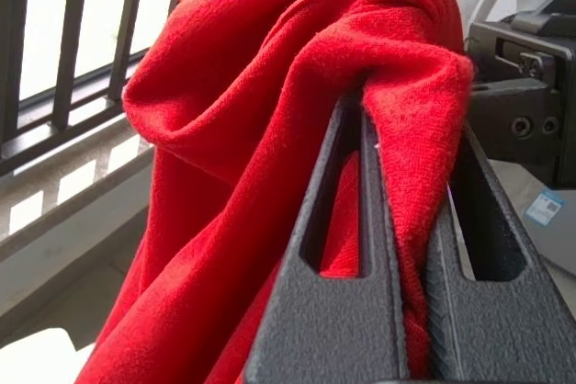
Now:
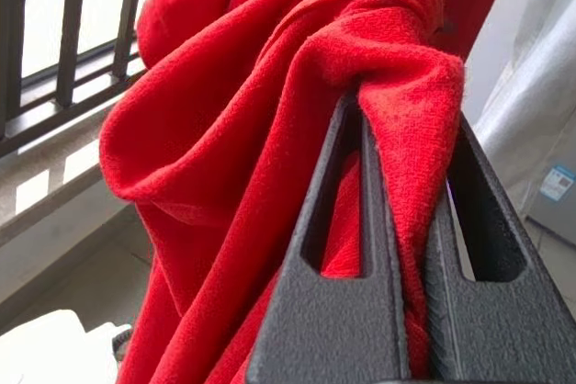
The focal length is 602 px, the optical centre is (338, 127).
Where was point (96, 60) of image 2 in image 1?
[92, 83]
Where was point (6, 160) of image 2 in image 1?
[2, 181]
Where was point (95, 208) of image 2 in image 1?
[87, 229]
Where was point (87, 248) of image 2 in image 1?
[79, 269]
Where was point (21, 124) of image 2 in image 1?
[18, 146]
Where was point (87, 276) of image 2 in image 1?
[78, 297]
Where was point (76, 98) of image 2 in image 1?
[72, 121]
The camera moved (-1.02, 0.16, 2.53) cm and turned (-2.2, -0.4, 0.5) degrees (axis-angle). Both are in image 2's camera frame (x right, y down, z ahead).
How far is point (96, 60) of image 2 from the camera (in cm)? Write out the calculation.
Match in image 1: (92, 83)
Lens distortion: small
Corrected for the turn = (92, 83) rotated by (2.2, 0.4, -0.5) degrees = (96, 62)
Shift in y = 62 - 60 = 2 px, too small to triangulate
Depth by eye ≈ 101.9 cm
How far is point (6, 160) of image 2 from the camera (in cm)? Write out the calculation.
Match in image 1: (2, 181)
Lens distortion: small
Corrected for the turn = (2, 181) rotated by (2.2, 0.4, -0.5) degrees = (9, 160)
Shift in x = 9 - 6 = 3 px, too small to triangulate
Depth by eye ≈ 91.5 cm
